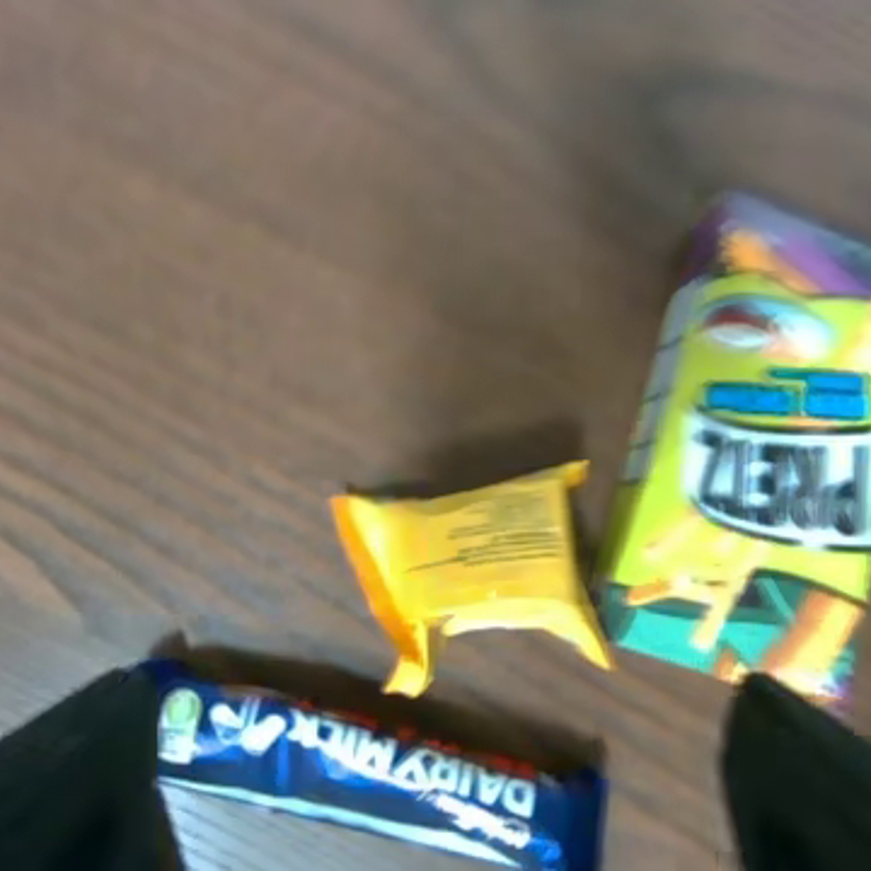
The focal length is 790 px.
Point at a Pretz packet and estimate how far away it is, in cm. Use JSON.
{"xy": [763, 456], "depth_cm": 23.7}
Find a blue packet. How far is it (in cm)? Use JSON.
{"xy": [279, 753], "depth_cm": 22.0}
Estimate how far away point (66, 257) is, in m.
0.262
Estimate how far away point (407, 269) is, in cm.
27.2
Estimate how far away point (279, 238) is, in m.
0.270
